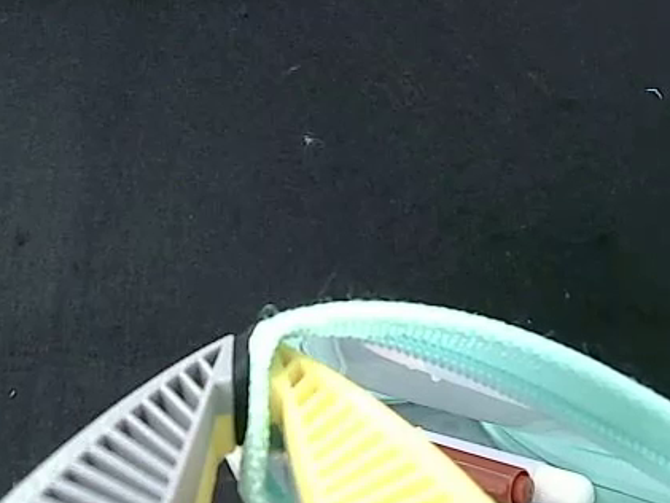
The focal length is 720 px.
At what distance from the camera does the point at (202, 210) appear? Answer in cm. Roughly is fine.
It's 30 centimeters away.
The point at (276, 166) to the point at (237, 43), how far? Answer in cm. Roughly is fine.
I get 6 centimeters.
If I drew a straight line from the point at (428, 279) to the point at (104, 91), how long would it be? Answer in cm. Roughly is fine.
Roughly 16 centimeters.
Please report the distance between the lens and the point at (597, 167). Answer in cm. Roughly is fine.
Depth: 32 centimeters.
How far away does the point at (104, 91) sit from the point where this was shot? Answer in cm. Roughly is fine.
Somewhere near 31 centimeters.
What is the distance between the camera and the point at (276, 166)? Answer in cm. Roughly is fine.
It's about 31 centimeters away.
